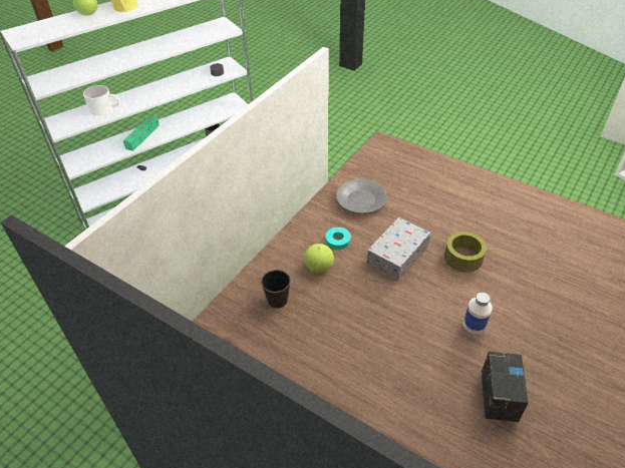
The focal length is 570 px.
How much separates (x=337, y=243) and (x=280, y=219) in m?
0.529

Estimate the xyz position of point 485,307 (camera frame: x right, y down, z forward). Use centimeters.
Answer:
(39.2, 16.6, 130.5)

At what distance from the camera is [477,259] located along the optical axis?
146.5 cm

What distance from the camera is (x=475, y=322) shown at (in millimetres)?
1332

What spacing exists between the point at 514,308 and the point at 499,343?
118 millimetres

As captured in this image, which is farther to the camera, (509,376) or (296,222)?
(296,222)

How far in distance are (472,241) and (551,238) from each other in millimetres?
236

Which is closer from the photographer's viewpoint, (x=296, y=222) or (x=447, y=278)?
(x=447, y=278)

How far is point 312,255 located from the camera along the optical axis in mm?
1461

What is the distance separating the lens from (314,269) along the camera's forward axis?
1467mm

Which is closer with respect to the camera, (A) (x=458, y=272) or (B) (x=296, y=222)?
(A) (x=458, y=272)

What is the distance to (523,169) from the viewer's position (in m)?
2.727

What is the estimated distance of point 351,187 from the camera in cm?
172.3

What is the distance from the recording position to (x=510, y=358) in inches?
48.02

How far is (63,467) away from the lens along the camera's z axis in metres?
1.772

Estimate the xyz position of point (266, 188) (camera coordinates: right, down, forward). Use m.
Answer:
(-0.150, -0.147, 1.873)

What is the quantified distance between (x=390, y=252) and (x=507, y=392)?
456 mm

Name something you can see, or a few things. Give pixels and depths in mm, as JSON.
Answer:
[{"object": "box", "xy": [397, 249], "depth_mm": 1479}, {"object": "cup", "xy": [276, 284], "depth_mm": 1439}, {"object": "plate", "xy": [361, 195], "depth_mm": 1706}]
